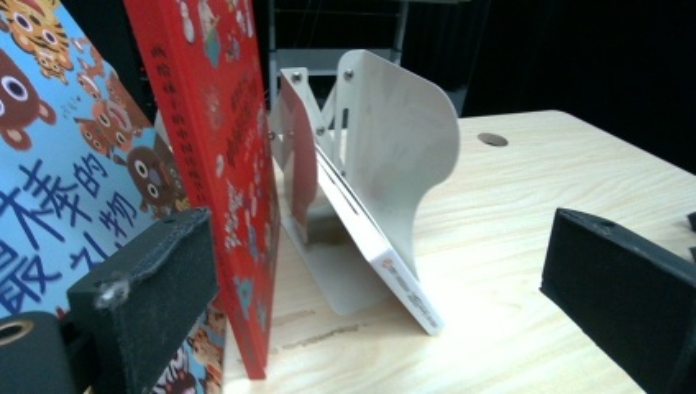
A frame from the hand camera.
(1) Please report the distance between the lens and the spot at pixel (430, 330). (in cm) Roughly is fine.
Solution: 28 centimetres
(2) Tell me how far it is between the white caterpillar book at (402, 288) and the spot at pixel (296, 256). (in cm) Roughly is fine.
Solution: 13 centimetres
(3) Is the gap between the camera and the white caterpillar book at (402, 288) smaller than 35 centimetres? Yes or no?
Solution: yes
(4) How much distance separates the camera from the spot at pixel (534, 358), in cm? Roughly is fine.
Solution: 27 centimetres
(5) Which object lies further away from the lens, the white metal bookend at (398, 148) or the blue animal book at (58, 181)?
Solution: the white metal bookend
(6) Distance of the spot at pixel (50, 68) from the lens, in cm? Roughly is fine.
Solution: 19 centimetres
